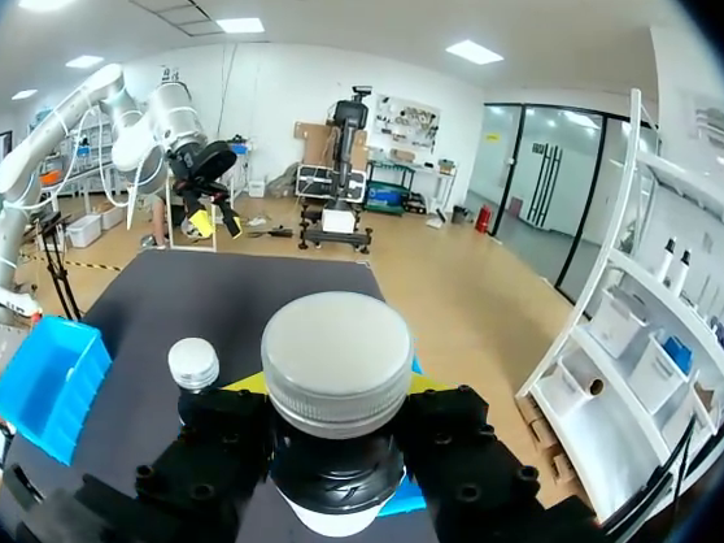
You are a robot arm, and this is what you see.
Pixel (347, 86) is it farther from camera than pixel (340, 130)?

Yes

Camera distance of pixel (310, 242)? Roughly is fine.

Approx. 9 feet

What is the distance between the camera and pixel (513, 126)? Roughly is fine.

Approx. 11 feet

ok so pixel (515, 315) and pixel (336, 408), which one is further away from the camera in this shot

Pixel (515, 315)

